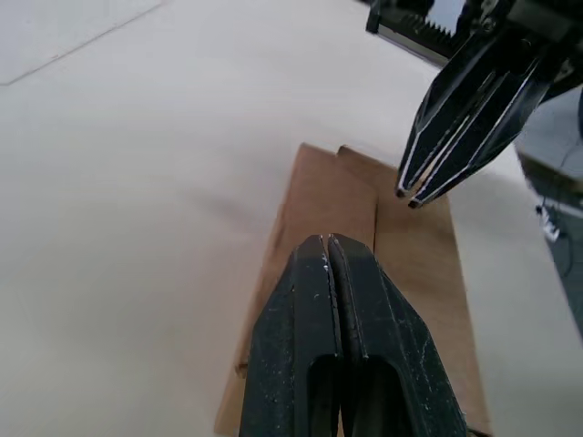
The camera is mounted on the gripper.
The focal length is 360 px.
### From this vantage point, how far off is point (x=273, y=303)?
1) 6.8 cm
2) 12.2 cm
1)

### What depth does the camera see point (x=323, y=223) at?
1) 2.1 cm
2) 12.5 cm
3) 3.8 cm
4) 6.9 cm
2)

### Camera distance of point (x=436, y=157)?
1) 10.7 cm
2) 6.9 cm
1)

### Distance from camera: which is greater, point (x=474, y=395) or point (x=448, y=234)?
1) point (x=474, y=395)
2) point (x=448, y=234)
2)

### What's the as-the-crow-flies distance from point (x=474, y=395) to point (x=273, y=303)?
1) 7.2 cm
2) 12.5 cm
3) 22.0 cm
1)

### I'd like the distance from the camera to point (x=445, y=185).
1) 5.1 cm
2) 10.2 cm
2)

